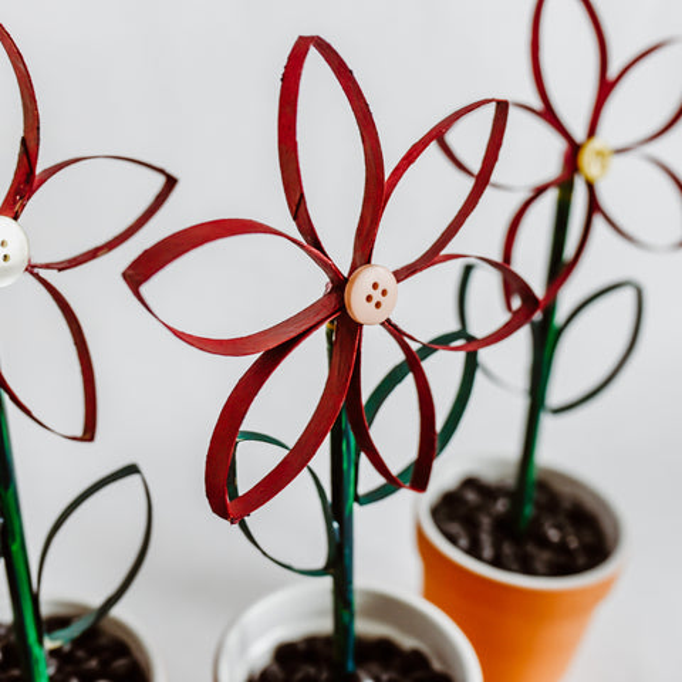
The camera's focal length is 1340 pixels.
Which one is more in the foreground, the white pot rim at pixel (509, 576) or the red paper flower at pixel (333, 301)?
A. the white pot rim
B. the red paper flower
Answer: B
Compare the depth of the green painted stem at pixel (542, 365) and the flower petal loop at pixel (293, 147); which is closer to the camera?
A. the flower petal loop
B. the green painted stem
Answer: A
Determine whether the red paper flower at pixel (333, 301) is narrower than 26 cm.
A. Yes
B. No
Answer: A
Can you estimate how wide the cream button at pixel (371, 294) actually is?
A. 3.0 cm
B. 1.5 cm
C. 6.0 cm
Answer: B
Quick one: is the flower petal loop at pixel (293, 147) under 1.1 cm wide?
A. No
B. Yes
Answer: A
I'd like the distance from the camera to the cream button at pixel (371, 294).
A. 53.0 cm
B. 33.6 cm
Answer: B
